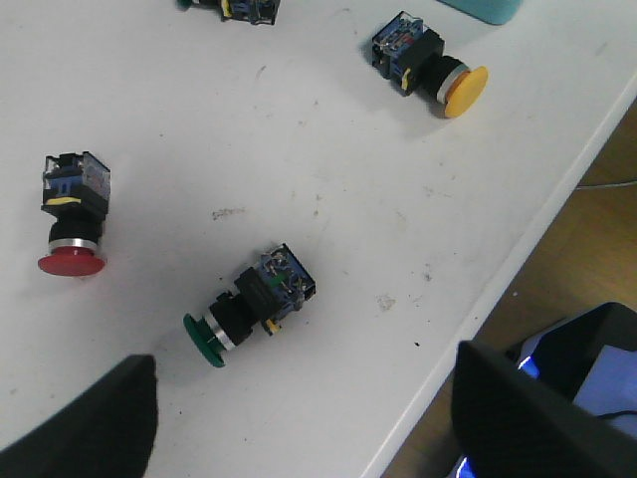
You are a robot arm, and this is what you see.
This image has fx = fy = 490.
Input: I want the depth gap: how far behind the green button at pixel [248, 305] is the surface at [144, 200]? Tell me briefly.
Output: Roughly 6.1 cm.
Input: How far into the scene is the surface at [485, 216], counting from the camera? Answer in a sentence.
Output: I'd say 32.8 cm.
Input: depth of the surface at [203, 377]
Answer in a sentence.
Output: It's 30.8 cm away.
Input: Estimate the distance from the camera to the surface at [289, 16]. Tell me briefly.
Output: 38.8 cm from the camera.
